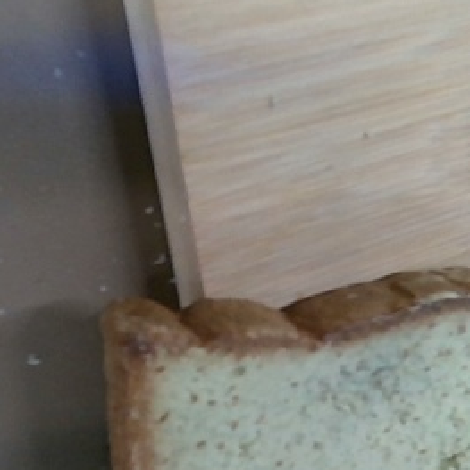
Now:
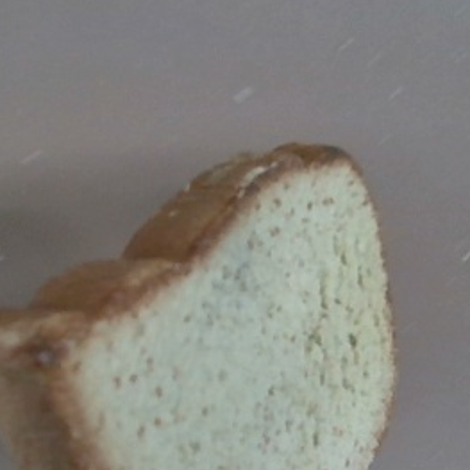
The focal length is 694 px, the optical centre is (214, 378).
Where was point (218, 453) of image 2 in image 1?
moved
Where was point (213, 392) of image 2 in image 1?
moved
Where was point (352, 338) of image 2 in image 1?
moved
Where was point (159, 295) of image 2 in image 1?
moved
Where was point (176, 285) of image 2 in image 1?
moved
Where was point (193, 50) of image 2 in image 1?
out of view
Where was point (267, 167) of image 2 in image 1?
moved
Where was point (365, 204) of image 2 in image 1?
moved
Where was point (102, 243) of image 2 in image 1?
out of view
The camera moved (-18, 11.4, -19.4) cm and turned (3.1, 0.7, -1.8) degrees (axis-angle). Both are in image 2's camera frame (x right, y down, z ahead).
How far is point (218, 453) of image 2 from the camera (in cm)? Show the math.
Same point in image 1: it moved, so can't triangulate
Depth by eye ≈ 15.0 cm
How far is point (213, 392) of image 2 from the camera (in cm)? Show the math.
Same point in image 1: it moved, so can't triangulate
Depth by eye ≈ 14.6 cm
